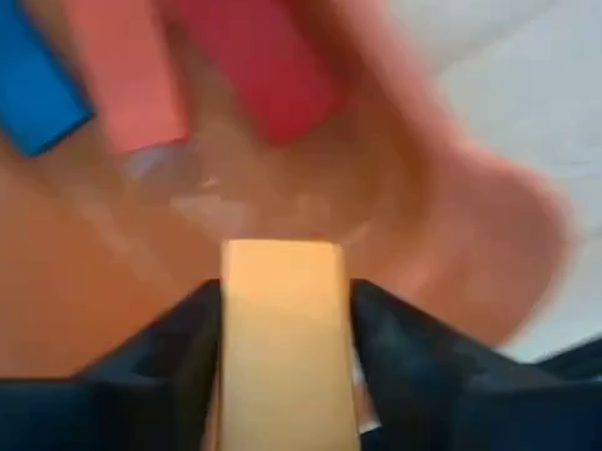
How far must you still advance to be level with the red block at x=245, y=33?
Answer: Still 6.8 cm.
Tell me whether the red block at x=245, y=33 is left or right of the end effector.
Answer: Left!
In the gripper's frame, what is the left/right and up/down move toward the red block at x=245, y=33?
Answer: The gripper should go 1.3 cm left and 7.2 cm up.
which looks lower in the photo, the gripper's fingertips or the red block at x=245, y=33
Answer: In the photo, the gripper's fingertips appear lower than the red block at x=245, y=33.
